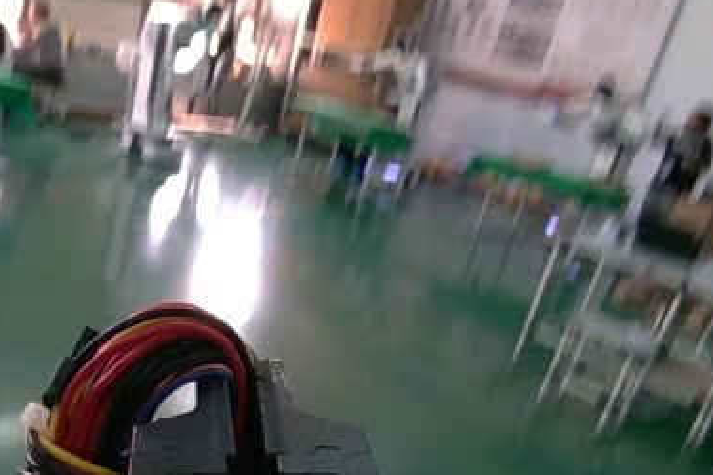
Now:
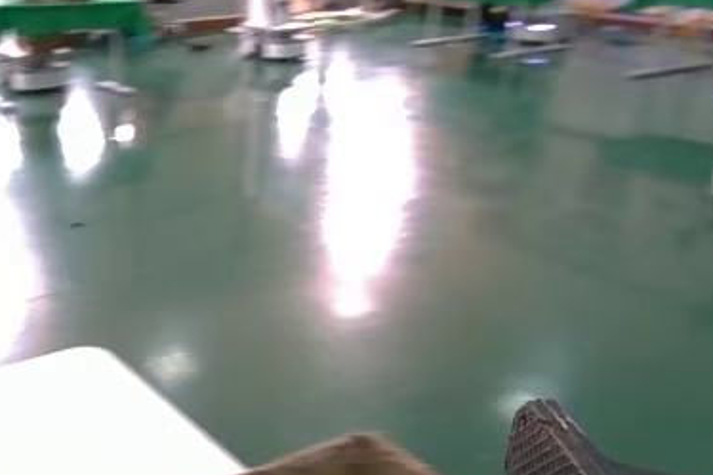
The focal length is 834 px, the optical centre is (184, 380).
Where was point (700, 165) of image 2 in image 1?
[511, 320]
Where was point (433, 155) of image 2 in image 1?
[285, 272]
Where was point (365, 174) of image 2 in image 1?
[218, 285]
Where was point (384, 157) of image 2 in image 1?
[237, 271]
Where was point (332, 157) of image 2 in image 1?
[192, 259]
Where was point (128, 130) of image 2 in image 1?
out of view
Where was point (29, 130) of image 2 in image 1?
out of view
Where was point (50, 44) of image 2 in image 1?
out of view
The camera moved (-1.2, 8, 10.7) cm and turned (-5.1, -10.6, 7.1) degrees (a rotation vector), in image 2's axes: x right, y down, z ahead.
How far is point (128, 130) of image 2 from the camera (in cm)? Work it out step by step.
In image 1: out of view, so can't triangulate
Estimated depth ~ 538.7 cm
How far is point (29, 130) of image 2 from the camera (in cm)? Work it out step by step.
In image 1: out of view, so can't triangulate
Estimated depth ~ 536.2 cm
